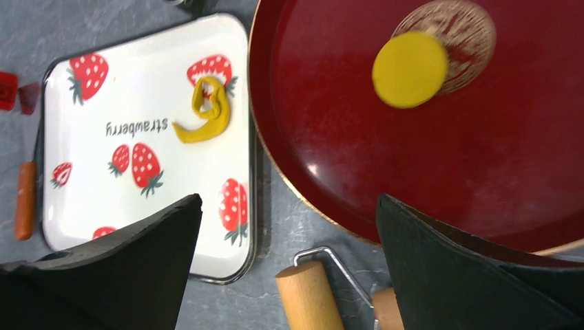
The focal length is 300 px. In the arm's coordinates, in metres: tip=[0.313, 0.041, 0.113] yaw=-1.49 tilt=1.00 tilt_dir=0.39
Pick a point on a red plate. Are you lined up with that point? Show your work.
Red plate: pixel (475, 155)
Spot straight below the gripper: (344, 192)
Gap right in the image ~ 0.094 m
Gap up in the image ~ 0.028 m
Image right, in the arm's axes = (cos(yaw), sin(yaw)) = (cos(-1.49), sin(-1.49)) = (0.081, -0.997)
Image up, in the arm's axes = (-sin(yaw), cos(yaw)) = (0.997, 0.081)
Move = gap right * image right + gap up * image up = 0.094 * (0.081, -0.997) + 0.028 * (0.997, 0.081) = (0.036, -0.091) m
Target = tip + move = (0.313, 0.041) + (0.036, -0.091) = (0.349, -0.050) m
Length of the move = sqrt(0.036**2 + (-0.091)**2) = 0.098 m
Lined up (within 0.02 m)? 0.098 >= 0.02, so no
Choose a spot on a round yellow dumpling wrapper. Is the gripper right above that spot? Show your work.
Round yellow dumpling wrapper: pixel (410, 64)
Spot straight below the gripper: (344, 192)
Gap right in the image ~ 0.054 m
Gap up in the image ~ 0.095 m
Image right, in the arm's axes = (cos(yaw), sin(yaw)) = (cos(-1.49), sin(-1.49)) = (0.081, -0.997)
Image up, in the arm's axes = (-sin(yaw), cos(yaw)) = (0.997, 0.081)
Move = gap right * image right + gap up * image up = 0.054 * (0.081, -0.997) + 0.095 * (0.997, 0.081) = (0.099, -0.046) m
Target = tip + move = (0.313, 0.041) + (0.099, -0.046) = (0.412, -0.005) m
Length of the move = sqrt(0.099**2 + (-0.046)**2) = 0.109 m
Lined up (within 0.02 m)? 0.109 >= 0.02, so no
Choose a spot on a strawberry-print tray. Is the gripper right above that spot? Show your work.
Strawberry-print tray: pixel (122, 168)
Spot straight below the gripper: (344, 192)
Gap right in the image ~ -0.274 m
Gap up in the image ~ 0.025 m
Image right, in the arm's axes = (cos(yaw), sin(yaw)) = (cos(-1.49), sin(-1.49)) = (0.081, -0.997)
Image up, in the arm's axes = (-sin(yaw), cos(yaw)) = (0.997, 0.081)
Move = gap right * image right + gap up * image up = -0.274 * (0.081, -0.997) + 0.025 * (0.997, 0.081) = (0.003, 0.275) m
Target = tip + move = (0.313, 0.041) + (0.003, 0.275) = (0.316, 0.316) m
Length of the move = sqrt(0.003**2 + 0.275**2) = 0.275 m
Lined up (within 0.02 m)? 0.275 >= 0.02, so no
